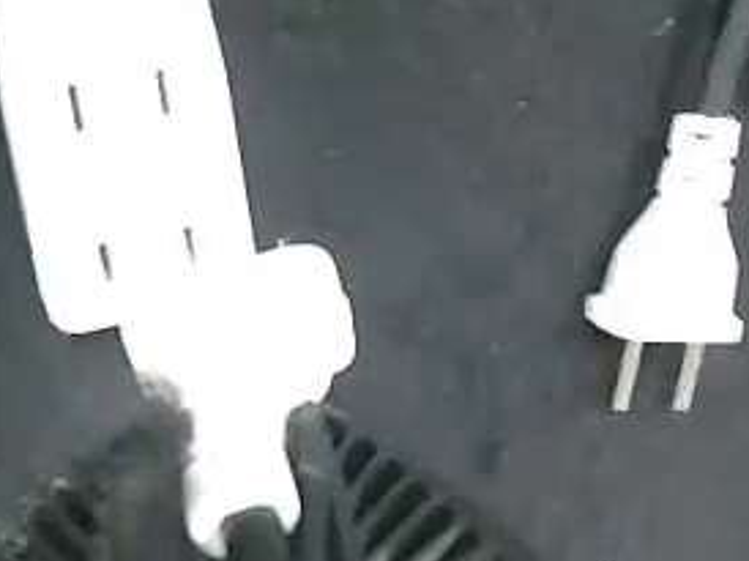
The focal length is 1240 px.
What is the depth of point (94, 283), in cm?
16.7
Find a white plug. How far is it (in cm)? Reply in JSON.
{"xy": [671, 283], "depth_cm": 20.8}
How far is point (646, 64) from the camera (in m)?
0.206
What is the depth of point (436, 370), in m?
0.211
